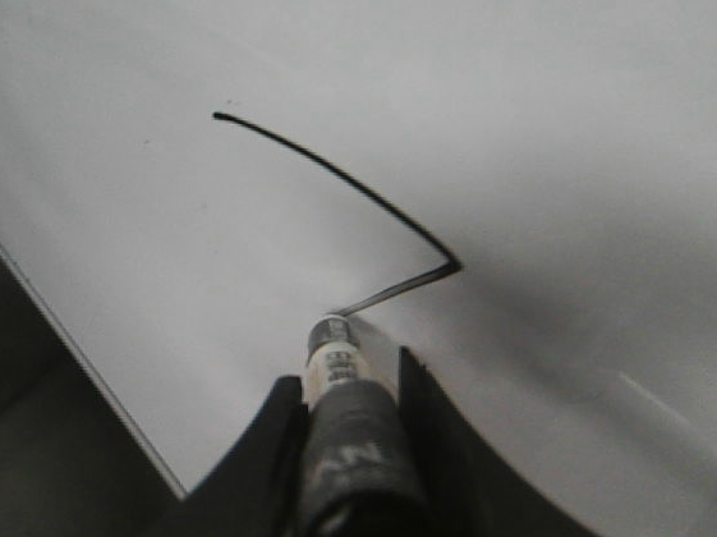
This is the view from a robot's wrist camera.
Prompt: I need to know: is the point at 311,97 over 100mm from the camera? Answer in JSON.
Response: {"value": true}

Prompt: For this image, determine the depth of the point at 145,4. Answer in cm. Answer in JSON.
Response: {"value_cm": 23.2}

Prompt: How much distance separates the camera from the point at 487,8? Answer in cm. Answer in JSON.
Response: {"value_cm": 14.0}

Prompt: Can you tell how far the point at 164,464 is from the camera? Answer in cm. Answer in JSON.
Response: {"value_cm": 43.3}

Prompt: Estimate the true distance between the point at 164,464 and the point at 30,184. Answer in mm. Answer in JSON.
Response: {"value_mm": 205}

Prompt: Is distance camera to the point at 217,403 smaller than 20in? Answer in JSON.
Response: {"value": true}

